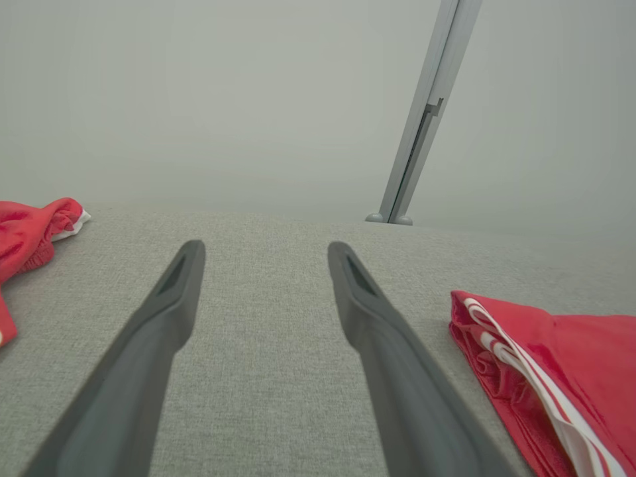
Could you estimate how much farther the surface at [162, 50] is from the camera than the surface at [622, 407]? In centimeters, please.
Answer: 32.6cm
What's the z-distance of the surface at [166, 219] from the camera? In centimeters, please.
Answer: 38.3cm
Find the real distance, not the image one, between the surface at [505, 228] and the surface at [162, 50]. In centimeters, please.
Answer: 84.4cm
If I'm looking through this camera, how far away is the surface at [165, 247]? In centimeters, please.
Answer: 32.2cm
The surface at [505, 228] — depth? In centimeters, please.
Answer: 82.9cm
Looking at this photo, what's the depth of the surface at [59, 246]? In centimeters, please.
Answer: 29.9cm
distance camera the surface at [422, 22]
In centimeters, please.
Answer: 57.9cm
